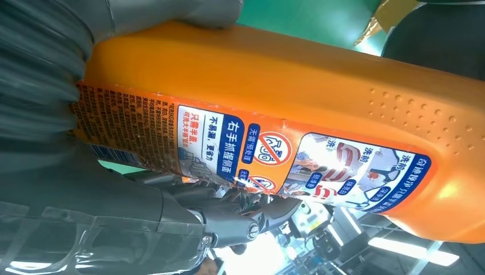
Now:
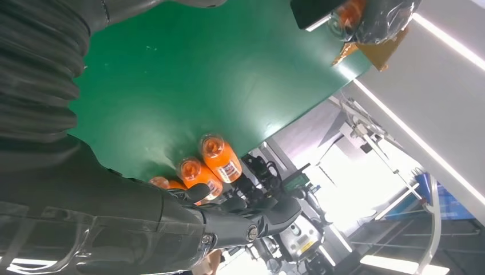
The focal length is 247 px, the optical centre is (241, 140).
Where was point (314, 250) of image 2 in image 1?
[322, 229]
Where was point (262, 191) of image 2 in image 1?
hidden
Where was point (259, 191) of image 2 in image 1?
hidden
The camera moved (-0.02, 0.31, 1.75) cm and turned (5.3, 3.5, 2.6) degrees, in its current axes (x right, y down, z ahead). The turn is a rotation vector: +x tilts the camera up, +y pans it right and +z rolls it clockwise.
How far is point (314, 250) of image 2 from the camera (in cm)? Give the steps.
In image 1: (322, 229)
Lens distortion: small
Corrected for the turn = (322, 229) rotated by (-5.3, -3.5, -2.6) degrees = (313, 250)
Parallax in x = 313 - 314 = -1 px, too small to triangulate
Depth ~ 166.2 cm
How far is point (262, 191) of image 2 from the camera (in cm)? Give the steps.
In image 1: hidden, so can't triangulate
Depth ~ 182.4 cm
